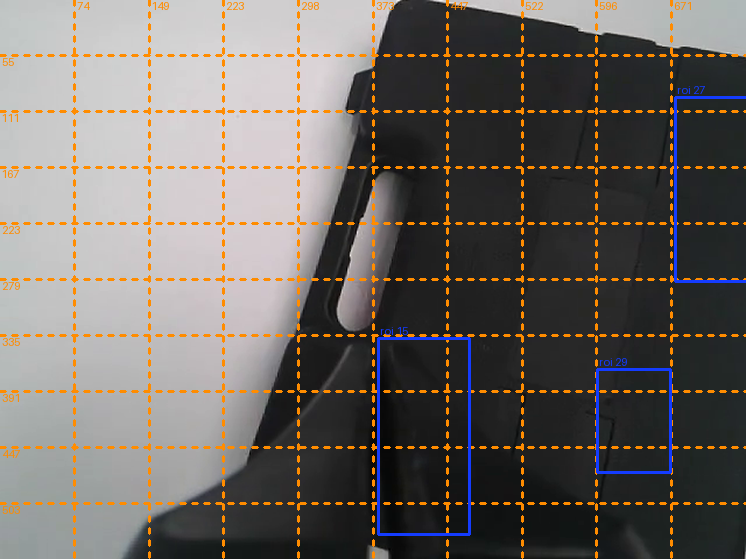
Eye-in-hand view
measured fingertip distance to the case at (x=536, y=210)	18.1 cm
